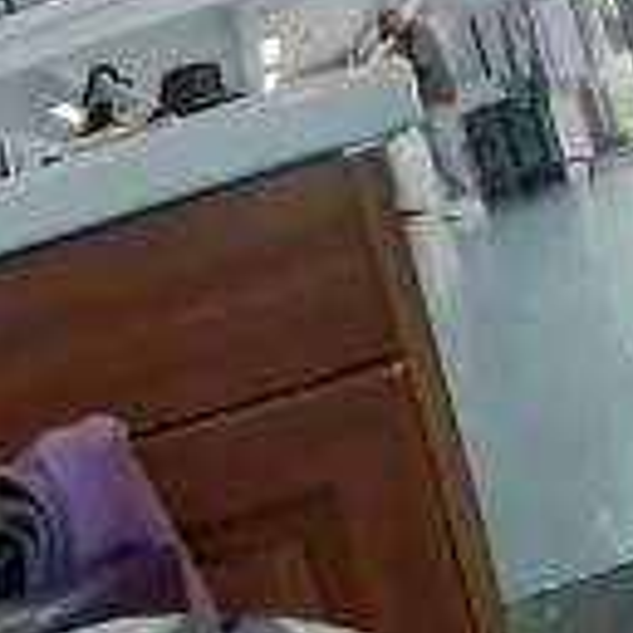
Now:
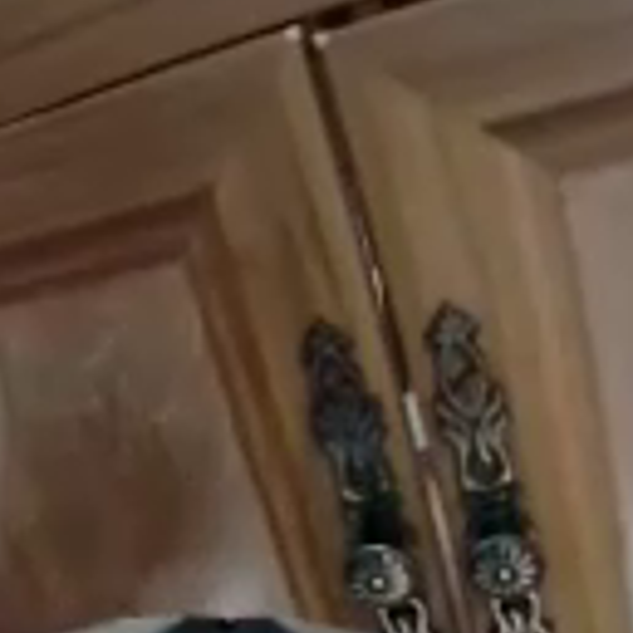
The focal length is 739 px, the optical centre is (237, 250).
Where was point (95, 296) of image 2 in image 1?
out of view
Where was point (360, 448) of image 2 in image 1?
out of view
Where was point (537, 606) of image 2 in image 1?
out of view
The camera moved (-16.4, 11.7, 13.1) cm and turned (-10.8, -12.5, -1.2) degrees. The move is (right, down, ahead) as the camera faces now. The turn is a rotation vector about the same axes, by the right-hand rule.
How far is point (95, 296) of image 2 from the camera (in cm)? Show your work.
Same point in image 1: out of view, so can't triangulate
Depth by eye ≈ 23.0 cm
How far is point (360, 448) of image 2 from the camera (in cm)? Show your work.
Same point in image 1: out of view, so can't triangulate
Depth by eye ≈ 20.9 cm
